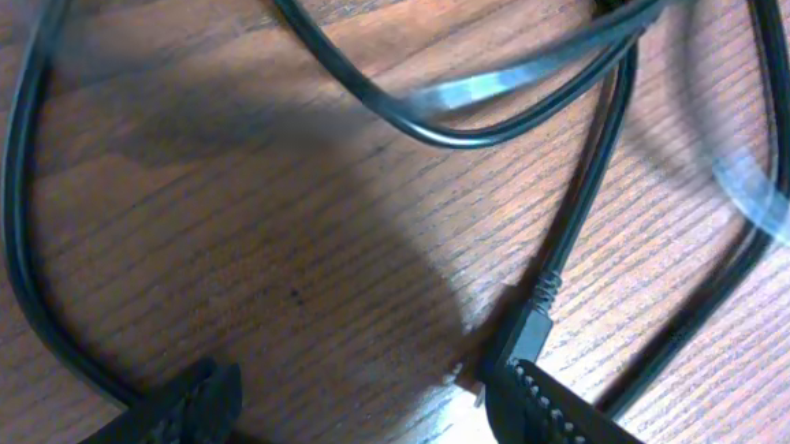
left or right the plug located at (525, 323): Right.
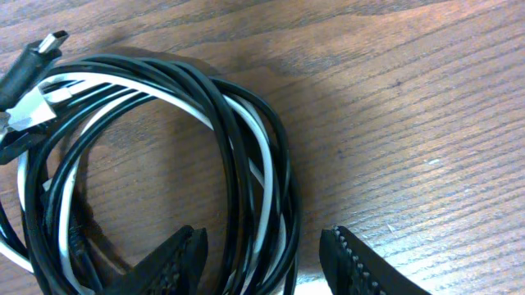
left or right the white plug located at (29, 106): Left.
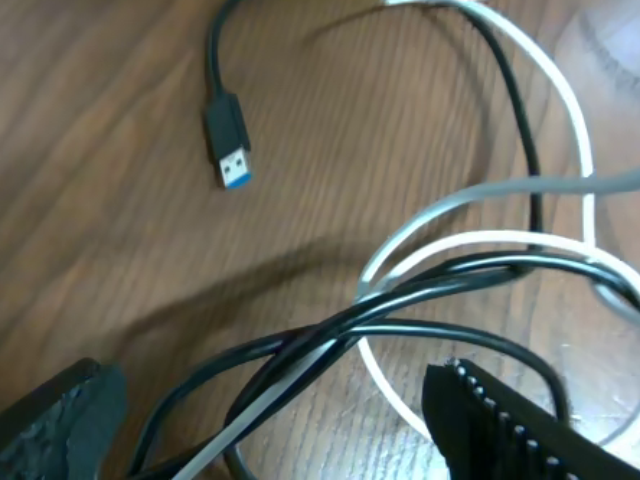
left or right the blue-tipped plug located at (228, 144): Left.
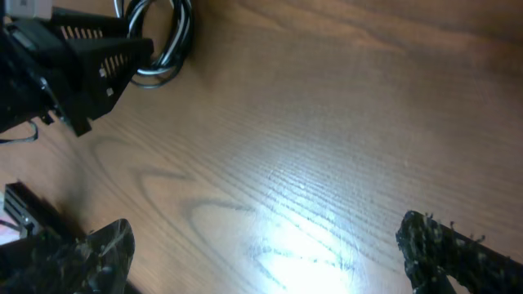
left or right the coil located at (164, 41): Left.
